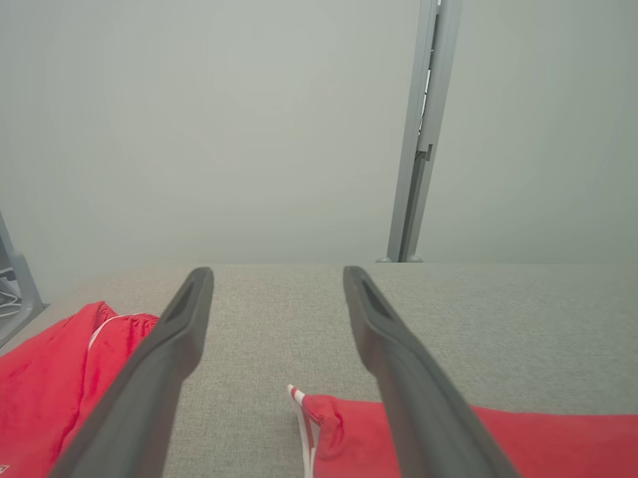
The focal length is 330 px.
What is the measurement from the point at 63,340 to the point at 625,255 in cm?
109.3

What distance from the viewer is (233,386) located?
0.262 meters

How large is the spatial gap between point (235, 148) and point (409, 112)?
35.4 centimetres

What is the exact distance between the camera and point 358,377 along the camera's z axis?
27.6cm

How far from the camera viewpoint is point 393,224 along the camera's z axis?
75.7 centimetres

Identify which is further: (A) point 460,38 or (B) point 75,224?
(B) point 75,224

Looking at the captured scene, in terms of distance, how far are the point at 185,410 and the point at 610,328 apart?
0.413m

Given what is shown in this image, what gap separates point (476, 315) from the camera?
0.365m

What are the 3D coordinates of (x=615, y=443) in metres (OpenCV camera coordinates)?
(0.183, 0.126, 0.213)

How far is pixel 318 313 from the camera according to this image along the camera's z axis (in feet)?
1.177

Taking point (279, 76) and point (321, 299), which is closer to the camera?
point (321, 299)

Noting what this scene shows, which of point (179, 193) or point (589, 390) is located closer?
point (589, 390)

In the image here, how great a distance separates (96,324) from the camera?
291 millimetres

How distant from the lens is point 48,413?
0.210m

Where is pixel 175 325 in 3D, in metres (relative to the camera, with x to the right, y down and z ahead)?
(-0.035, 0.021, 0.076)

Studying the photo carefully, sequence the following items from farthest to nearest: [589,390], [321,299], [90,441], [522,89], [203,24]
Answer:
[522,89]
[203,24]
[321,299]
[589,390]
[90,441]

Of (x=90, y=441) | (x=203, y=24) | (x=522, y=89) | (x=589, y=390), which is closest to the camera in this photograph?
(x=90, y=441)

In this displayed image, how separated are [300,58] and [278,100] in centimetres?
8.5

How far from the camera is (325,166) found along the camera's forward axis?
0.687 m

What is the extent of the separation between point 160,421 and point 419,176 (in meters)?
0.725

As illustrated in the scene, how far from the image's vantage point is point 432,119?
67.4 centimetres

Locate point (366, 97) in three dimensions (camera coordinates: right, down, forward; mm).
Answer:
(90, -272, 638)

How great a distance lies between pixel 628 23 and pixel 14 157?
1251 millimetres
